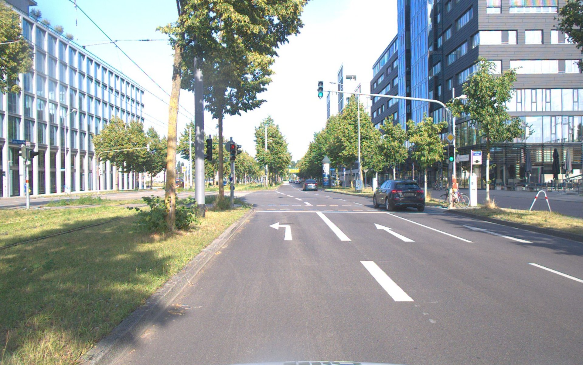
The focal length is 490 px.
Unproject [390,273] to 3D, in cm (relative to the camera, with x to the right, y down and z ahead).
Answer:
(153, 145, 794)

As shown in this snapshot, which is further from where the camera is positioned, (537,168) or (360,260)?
(537,168)

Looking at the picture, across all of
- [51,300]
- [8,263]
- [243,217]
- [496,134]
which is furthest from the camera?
[496,134]

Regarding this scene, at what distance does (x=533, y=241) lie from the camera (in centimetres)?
1236

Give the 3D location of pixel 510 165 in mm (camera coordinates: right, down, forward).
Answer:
(27645, -1743, 63136)

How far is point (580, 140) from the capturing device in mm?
55999

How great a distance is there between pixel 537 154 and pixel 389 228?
4873 centimetres

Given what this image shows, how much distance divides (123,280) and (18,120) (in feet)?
241

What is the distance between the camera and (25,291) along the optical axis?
19.7 ft

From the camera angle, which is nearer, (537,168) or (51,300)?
(51,300)

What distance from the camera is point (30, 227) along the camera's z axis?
48.8 ft

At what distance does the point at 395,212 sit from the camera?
878 inches

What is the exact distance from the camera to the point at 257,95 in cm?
2414

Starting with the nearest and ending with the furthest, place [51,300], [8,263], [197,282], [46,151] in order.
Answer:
1. [51,300]
2. [197,282]
3. [8,263]
4. [46,151]

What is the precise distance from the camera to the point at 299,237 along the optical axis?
12559 millimetres

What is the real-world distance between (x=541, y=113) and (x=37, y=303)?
59.8m

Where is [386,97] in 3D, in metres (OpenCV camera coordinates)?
(4.74, -4.10, 25.73)

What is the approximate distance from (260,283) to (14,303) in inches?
122

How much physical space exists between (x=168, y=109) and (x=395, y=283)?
7458 millimetres

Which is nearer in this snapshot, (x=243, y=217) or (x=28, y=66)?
(x=243, y=217)

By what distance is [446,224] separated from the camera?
54.4 ft

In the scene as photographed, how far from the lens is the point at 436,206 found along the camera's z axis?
26.1 metres

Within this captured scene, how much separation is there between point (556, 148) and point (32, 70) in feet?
179
